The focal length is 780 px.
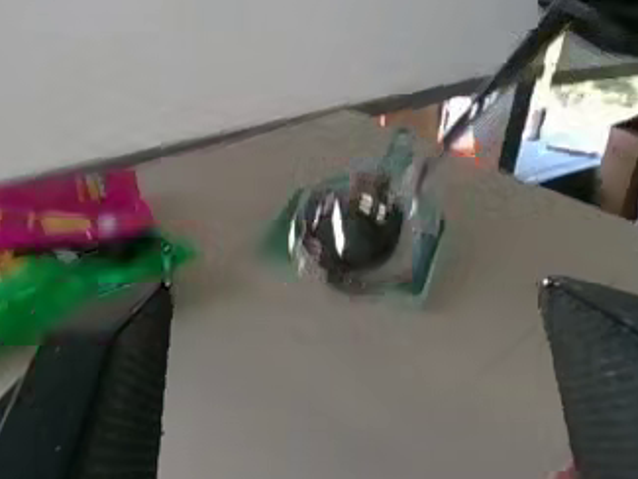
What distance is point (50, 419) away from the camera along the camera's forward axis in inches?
2.62

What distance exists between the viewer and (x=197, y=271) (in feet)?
1.931

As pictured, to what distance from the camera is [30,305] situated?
1.566 feet

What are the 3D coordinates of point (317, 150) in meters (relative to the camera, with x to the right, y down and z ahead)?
(-0.003, -0.097, 0.845)

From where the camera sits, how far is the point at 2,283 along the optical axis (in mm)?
485

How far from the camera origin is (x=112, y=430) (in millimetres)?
70

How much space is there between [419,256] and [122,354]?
0.550 meters

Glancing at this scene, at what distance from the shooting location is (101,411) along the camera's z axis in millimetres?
68

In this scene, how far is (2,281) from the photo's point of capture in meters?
0.488

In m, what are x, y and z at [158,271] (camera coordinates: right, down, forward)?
(-0.113, 0.023, 0.539)

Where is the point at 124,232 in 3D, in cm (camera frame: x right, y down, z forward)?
(-14.0, -0.5, 55.1)

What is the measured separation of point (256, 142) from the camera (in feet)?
2.780

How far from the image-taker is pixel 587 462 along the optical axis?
0.287 feet
